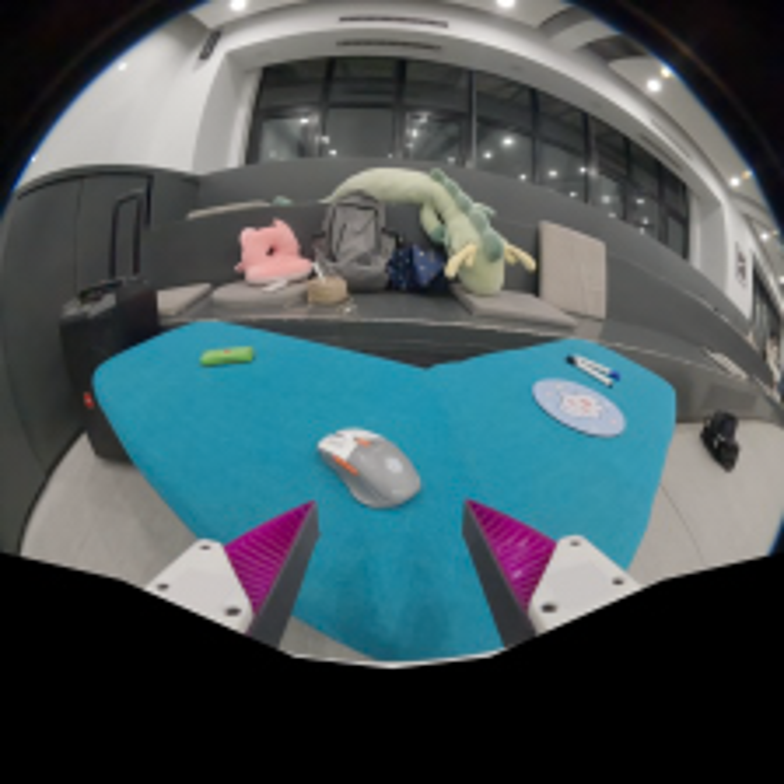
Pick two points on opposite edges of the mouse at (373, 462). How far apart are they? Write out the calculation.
Actual size ≈ 6.1 cm
Edge pixels: (348, 488), (390, 446)
Size in the image = √((390 - 348)² + (488 - 446)²) = 59 px
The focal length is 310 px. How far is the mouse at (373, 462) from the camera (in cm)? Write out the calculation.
Depth = focal length × actual size / size in the image = 310 × 6.1 / 59 = 32.1 cm
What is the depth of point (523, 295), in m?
1.33
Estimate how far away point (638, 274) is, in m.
1.36
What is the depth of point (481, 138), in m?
2.05
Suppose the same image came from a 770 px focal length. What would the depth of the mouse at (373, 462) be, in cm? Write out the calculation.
Depth = focal length × actual size / size in the image = 770 × 6.1 / 59 = 79.6 cm
